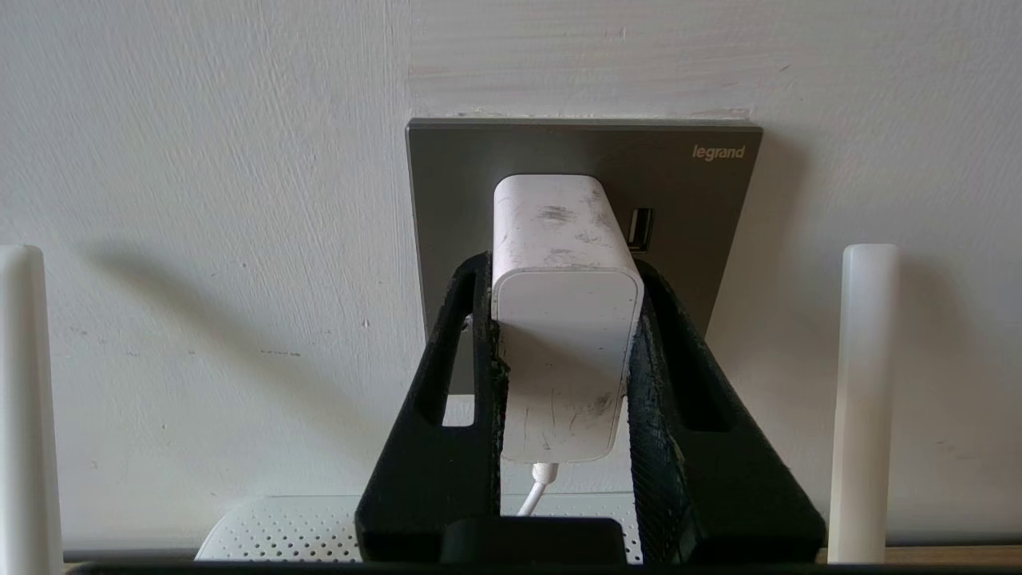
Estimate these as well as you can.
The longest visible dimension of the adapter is 7.0 cm.
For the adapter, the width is 2.9 cm.
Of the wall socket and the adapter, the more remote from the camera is the wall socket.
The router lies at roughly 19.5 cm from the camera.
